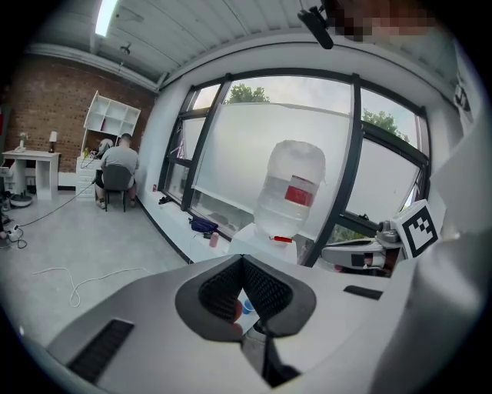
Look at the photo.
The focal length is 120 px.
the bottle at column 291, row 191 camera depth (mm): 430
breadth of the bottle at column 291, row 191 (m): 0.23
